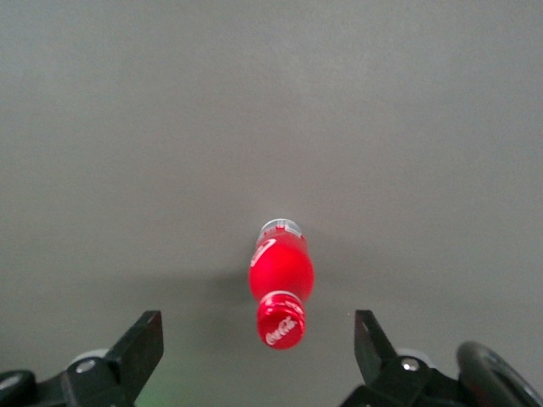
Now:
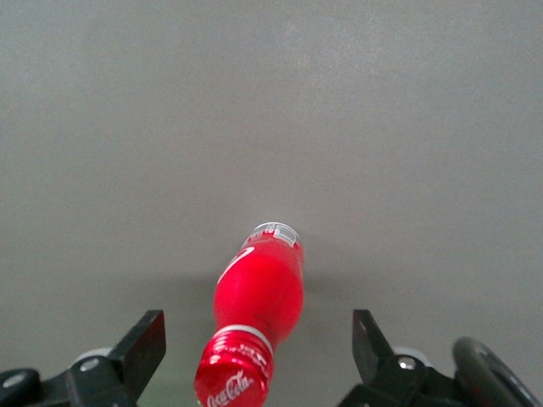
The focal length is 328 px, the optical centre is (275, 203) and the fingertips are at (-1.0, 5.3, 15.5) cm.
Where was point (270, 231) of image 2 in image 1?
[281, 226]
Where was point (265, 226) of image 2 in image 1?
[276, 222]
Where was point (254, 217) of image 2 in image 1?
[261, 216]
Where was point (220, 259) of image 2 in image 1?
[228, 255]
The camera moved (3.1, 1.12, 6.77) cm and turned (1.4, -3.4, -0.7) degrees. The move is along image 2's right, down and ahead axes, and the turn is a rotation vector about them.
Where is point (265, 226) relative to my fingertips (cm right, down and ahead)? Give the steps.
Match in image 1: (276, 222)
Lens distortion: small
Without the rotation = (276, 222) rotated by (-1.4, 3.4, 0.7) degrees = (295, 230)
Disparity in x = 295 - 265 = 30 px
Pixels from centre = 295 - 275 = 20 px
Depth = (focal length · move right - pixels from centre · move ahead) / disparity = (328 · 3.1 - 20 · 6.77) / 30 = (1016.8 - 135.4) / 30 = 881.4 / 30 = 29.4 cm
Right of the camera = (x - centre x) · depth / focal length = (265 - 275) · 29.4 / 328 = -0.9 cm
Down from the camera = (y - centre y) · depth / focal length = (226 - 203) · 29.4 / 328 = 2.1 cm
Offset = (right, down, depth) - fingertips = (-0.9, 2.1, 29.4) - (-1.0, 5.3, 15.5) = (0.1, -3.2, 13.9) cm
Between the fingers? no
